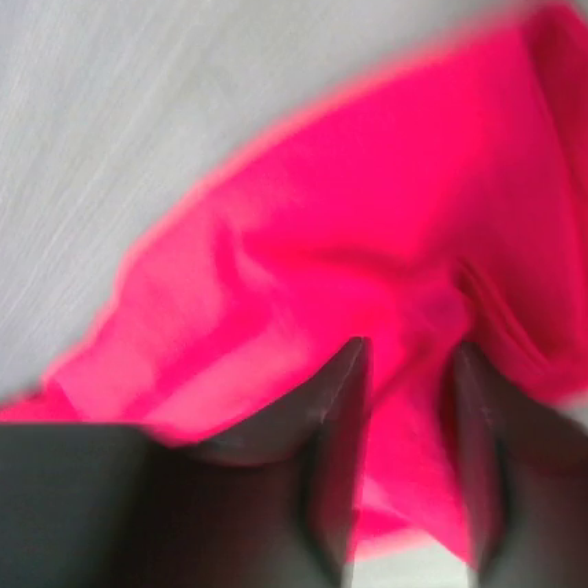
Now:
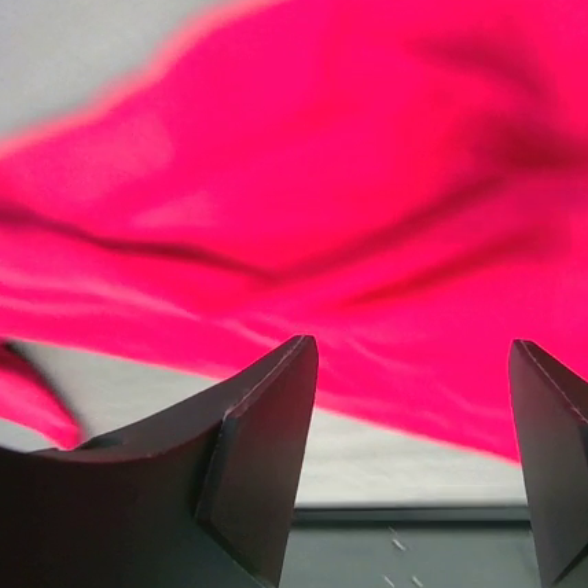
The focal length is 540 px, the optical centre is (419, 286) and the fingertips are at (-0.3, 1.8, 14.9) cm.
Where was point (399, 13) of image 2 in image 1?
[262, 221]
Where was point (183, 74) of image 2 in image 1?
[130, 301]
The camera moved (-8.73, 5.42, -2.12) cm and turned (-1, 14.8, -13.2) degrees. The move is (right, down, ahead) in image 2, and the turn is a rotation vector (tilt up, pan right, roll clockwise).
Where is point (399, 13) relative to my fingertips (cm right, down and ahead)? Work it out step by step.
In image 1: (262, 221)
Lens distortion: small
Without the rotation = (262, 221) rotated by (1, -14.8, 13.2) degrees = (119, 148)
Disparity in x = 119 - 399 = -280 px
Pixels from centre = 119 - 419 = -300 px
Depth = (focal length * move right - pixels from centre * move ahead) / disparity = (540 * (-8.73) - (-300) * (-2.12)) / (-280) = (-4714.2 - 636) / (-280) = -5350.2 / (-280) = 19.1 cm
Right of the camera = (x - centre x) * depth / focal length = (399 - 419) * 19.1 / 540 = -0.7 cm
Down from the camera = (y - centre y) * depth / focal length = (13 - 286) * 19.1 / 540 = -9.7 cm
From the fingertips = (right, down, depth) - fingertips = (-0.7, -9.7, 19.1) - (-0.3, 1.8, 14.9) = (-0.4, -11.5, 4.2) cm
Between the fingers? no
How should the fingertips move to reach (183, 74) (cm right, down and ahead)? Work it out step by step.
In image 1: (130, 301)
Lens distortion: small
Without the rotation = (130, 301) rotated by (1, -14.8, 13.2) degrees = (-76, 195)
Disparity in x = -76 - 183 = -259 px
Pixels from centre = -76 - 419 = -495 px
Depth = (focal length * move right - pixels from centre * move ahead) / disparity = (540 * (-8.73) - (-495) * (-2.12)) / (-259) = (-4714.2 - 1049.4) / (-259) = -5763.6 / (-259) = 22.3 cm
Right of the camera = (x - centre x) * depth / focal length = (183 - 419) * 22.3 / 540 = -9.7 cm
Down from the camera = (y - centre y) * depth / focal length = (74 - 286) * 22.3 / 540 = -8.8 cm
From the fingertips = (right, down, depth) - fingertips = (-9.7, -8.8, 22.3) - (-0.3, 1.8, 14.9) = (-9.4, -10.6, 7.4) cm
Between the fingers? no
